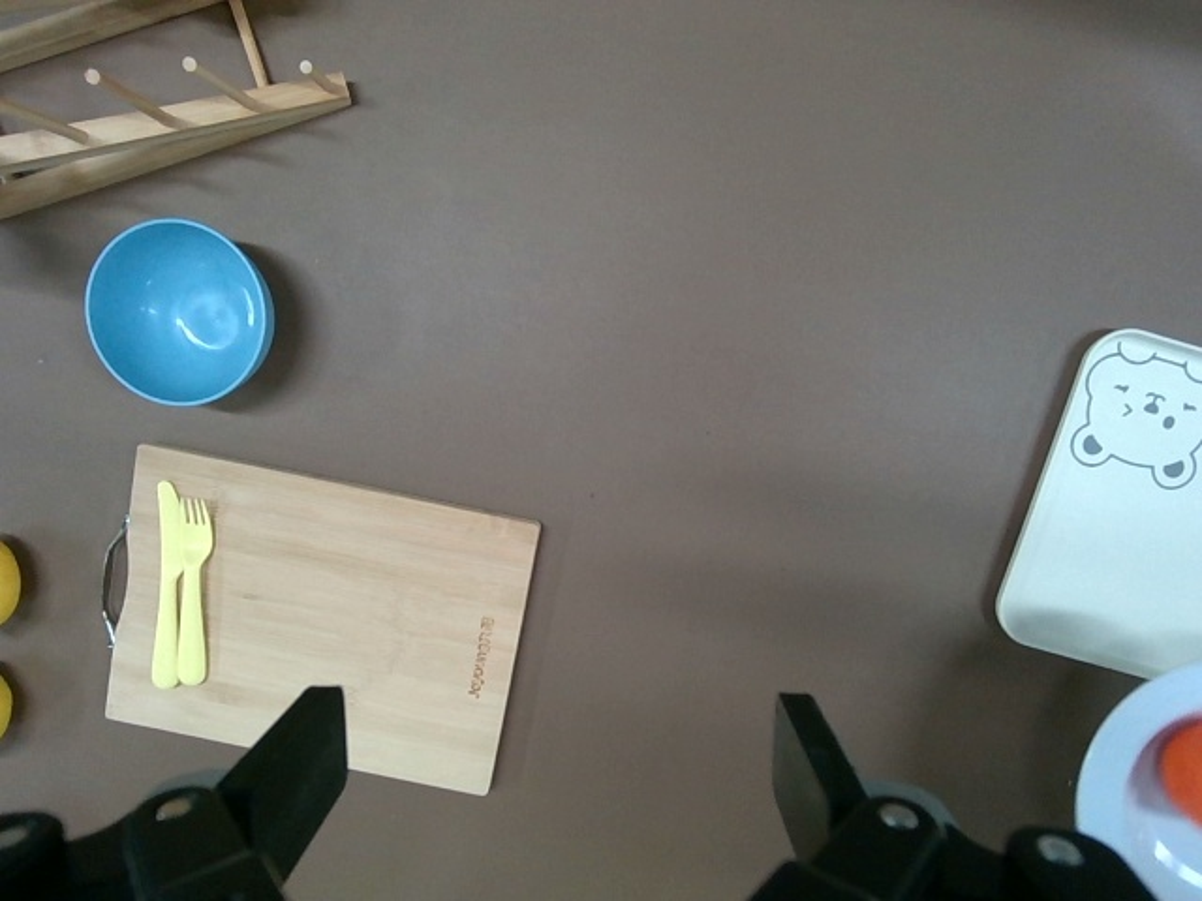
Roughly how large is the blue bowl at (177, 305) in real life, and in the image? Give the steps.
Actual size ≈ 13.3 cm
Opposite edges: (115, 375), (239, 251)
Apparent size = sqrt((239 - 115)^2 + (375 - 251)^2) = 175 px
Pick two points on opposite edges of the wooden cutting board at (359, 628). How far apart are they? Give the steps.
Actual size ≈ 32.4 cm
Opposite edges: (128, 582), (513, 659)
Apparent size = sqrt((513 - 128)^2 + (659 - 582)^2) = 393 px
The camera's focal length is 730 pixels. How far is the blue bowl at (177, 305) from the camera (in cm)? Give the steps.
Distance from the camera = focal length * actual size / apparent size = 730 * 13.3 / 175 = 55.5 cm
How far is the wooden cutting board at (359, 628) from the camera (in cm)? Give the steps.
Distance from the camera = focal length * actual size / apparent size = 730 * 32.4 / 393 = 60.2 cm
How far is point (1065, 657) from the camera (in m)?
0.60
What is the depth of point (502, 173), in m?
0.57
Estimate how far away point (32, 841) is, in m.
0.10
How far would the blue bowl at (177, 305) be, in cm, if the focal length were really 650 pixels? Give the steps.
Distance from the camera = focal length * actual size / apparent size = 650 * 13.3 / 175 = 49.4 cm
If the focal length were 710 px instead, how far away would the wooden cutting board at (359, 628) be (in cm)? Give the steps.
Distance from the camera = focal length * actual size / apparent size = 710 * 32.4 / 393 = 58.5 cm
